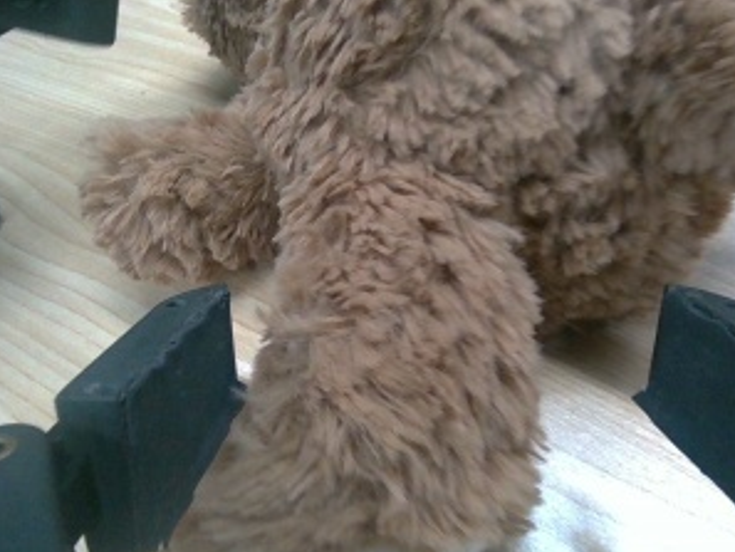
1. How far is it from the spot at (367, 164) over to the spot at (204, 313)?
A. 34.7cm B. 9.6cm C. 5.1cm D. 18.3cm
C
2. I'd like to know which is nearer the camera: the spot at (384, 513) or the spot at (162, 384).
A. the spot at (384, 513) B. the spot at (162, 384)
B
3. quick q: the spot at (367, 164) under 30cm from the cam?
A. No B. Yes
B
4. Determine whether the spot at (82, 318) is positioned at a distance of less than 12cm from the camera.
A. Yes B. No
B
5. What is the depth value of the spot at (642, 419)?
A. 14.2cm B. 8.0cm C. 4.5cm D. 25.4cm
A
6. What distance is the spot at (206, 424) from the camera at?
A. 5.3cm B. 8.2cm
B
7. the depth at the spot at (204, 313)?
A. 17.5cm B. 8.1cm C. 37.4cm D. 3.8cm
B
